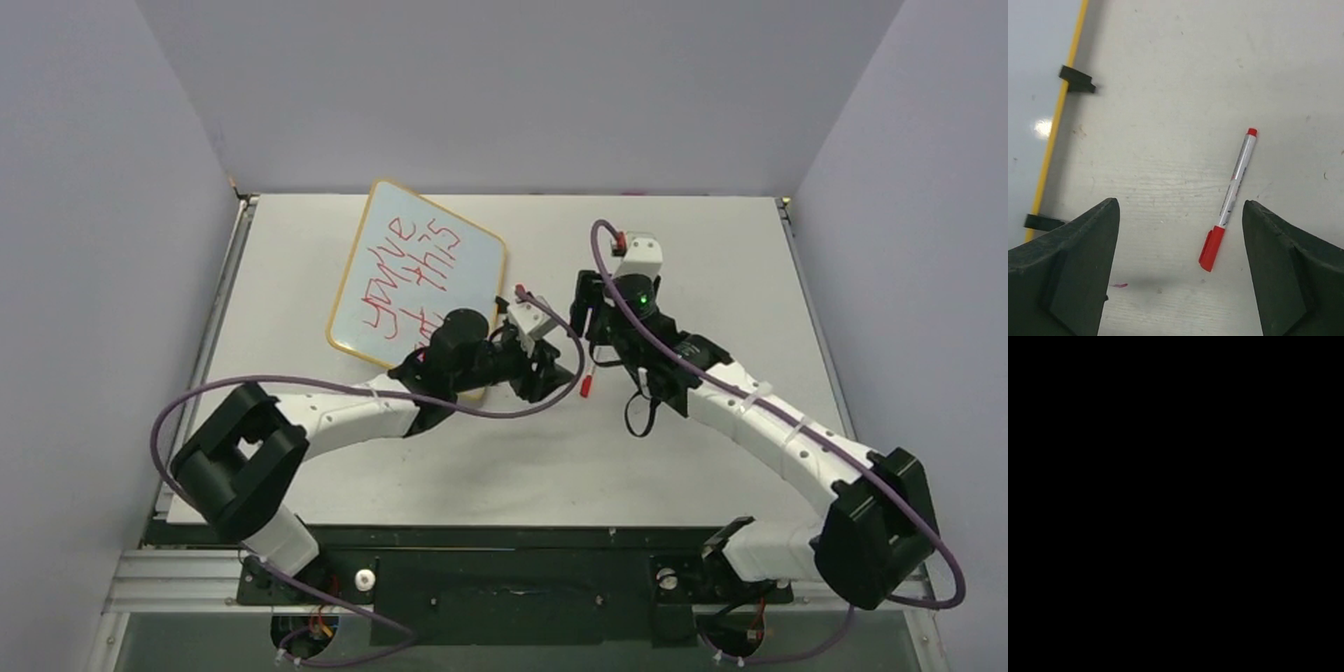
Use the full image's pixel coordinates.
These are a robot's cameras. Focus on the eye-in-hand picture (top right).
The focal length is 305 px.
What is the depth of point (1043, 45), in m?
0.303
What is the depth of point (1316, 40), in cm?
30.7
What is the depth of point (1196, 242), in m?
0.294
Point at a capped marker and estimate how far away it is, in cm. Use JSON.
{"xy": [1231, 199], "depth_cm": 29.4}
